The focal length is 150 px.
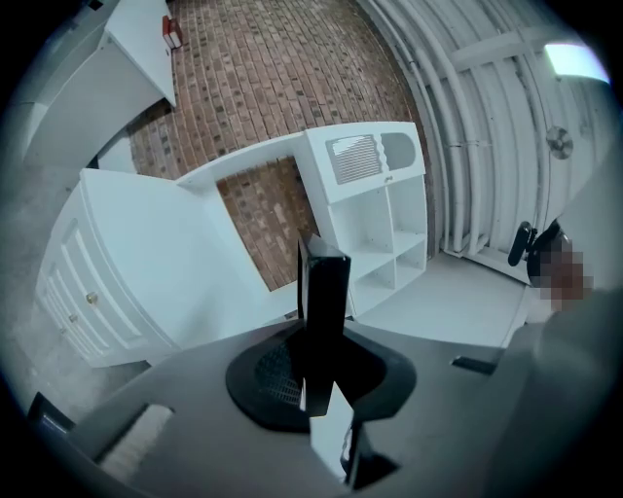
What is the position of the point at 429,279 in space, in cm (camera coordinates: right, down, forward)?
(116.2, 31.8, 124.7)

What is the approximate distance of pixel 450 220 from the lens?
1.16 m

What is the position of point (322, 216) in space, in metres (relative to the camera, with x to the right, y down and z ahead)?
(0.042, -0.155, 0.707)

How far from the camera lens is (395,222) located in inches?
40.22

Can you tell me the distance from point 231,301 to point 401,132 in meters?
1.11

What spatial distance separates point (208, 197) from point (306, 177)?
19.61 inches

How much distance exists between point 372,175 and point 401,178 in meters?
0.19

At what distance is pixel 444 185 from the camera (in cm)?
104.9

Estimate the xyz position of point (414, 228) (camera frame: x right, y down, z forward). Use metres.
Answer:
(0.704, -0.142, 0.920)

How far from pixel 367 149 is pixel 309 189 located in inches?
13.24

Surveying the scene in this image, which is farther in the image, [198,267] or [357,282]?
[357,282]

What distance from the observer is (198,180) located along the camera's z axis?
0.48 meters

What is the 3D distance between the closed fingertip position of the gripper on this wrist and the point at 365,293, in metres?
0.97

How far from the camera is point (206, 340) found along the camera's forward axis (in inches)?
11.56

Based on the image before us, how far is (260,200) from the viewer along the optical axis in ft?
2.57

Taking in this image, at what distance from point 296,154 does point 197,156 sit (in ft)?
1.81

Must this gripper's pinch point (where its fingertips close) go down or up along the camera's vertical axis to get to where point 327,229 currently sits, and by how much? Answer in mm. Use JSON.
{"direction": "up", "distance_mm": 147}

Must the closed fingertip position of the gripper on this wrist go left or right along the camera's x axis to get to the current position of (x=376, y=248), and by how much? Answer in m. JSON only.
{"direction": "right", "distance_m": 0.393}

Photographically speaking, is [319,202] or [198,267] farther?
[319,202]

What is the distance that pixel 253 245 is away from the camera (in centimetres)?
84.6

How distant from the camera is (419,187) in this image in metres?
0.75

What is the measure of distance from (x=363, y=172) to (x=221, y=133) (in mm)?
777

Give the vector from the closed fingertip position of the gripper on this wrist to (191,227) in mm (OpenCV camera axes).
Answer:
(-445, -129, 325)

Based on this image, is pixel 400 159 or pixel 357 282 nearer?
pixel 400 159

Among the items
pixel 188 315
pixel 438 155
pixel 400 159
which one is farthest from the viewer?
pixel 438 155

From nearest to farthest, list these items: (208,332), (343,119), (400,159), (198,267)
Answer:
(208,332)
(198,267)
(400,159)
(343,119)

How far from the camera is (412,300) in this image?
3.720 feet
